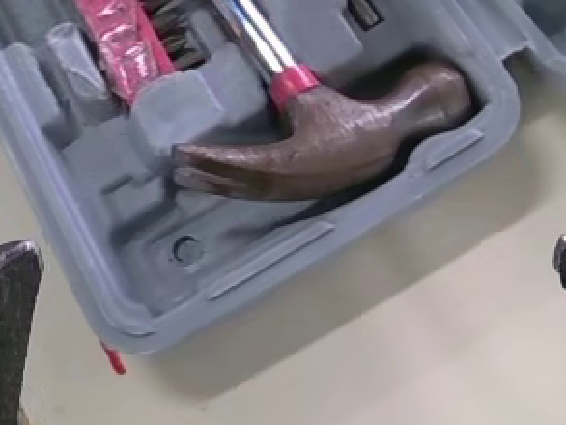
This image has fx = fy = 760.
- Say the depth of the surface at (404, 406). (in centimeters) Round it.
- Roughly 18 centimeters.
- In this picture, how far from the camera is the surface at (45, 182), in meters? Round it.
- Roughly 0.20 meters.
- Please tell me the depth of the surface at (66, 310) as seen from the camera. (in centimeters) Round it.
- Roughly 20 centimeters.
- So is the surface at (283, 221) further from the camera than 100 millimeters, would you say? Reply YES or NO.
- YES.
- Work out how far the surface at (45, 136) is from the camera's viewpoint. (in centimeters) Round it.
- Roughly 20 centimeters.
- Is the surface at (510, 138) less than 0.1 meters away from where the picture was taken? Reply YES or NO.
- NO.
